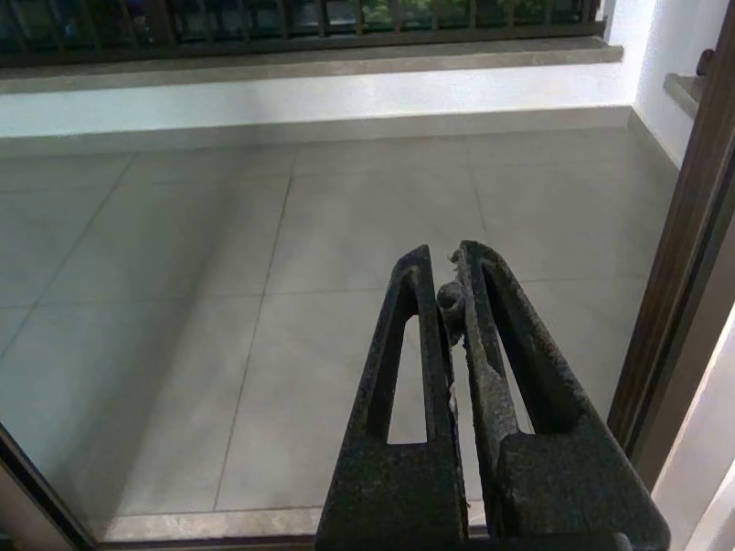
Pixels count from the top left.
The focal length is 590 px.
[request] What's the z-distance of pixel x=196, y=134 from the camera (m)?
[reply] 2.30
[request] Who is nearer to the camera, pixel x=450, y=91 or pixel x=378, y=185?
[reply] pixel x=378, y=185
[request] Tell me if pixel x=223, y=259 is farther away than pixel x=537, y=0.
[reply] Nope
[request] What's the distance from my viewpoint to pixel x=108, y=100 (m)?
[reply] 2.27
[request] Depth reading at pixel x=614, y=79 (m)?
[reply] 2.12
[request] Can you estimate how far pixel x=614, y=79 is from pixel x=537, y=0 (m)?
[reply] 0.44
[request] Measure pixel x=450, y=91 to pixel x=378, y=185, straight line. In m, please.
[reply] 0.58
